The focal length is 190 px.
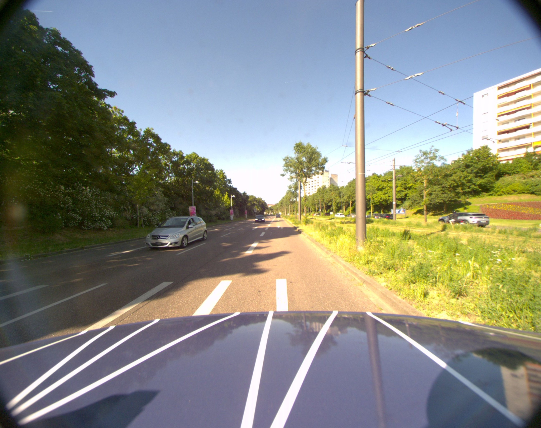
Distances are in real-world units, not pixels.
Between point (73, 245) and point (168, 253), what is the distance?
6679mm

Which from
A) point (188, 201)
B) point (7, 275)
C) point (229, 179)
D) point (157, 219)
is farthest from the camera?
point (229, 179)

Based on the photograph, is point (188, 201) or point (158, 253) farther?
point (188, 201)

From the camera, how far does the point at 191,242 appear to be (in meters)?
10.5

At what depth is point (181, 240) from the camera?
9.22 meters

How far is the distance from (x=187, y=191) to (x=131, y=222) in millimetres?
12201

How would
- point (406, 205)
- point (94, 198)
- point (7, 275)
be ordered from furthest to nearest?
point (406, 205)
point (94, 198)
point (7, 275)

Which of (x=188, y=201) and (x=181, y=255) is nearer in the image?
(x=181, y=255)

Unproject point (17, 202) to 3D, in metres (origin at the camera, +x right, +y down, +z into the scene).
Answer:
(-15.56, -0.82, 11.62)

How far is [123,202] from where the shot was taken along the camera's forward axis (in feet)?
63.9

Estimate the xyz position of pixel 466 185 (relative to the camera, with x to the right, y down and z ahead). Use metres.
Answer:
(33.08, -5.25, 32.28)

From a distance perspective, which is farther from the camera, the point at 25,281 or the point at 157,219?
the point at 157,219

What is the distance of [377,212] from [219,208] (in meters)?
43.9

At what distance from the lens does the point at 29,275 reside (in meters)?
5.99

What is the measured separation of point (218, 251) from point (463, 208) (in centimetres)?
4487

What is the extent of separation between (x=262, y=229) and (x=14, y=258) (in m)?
15.8

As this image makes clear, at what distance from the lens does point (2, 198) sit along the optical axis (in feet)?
35.7

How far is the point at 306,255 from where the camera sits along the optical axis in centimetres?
748

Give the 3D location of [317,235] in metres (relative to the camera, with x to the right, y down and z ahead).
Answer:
(2.53, 1.04, 10.35)

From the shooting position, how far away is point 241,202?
199 ft

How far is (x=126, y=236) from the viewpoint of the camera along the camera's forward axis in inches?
600

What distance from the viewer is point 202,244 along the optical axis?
36.4 feet

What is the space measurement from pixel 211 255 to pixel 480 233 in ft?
55.0
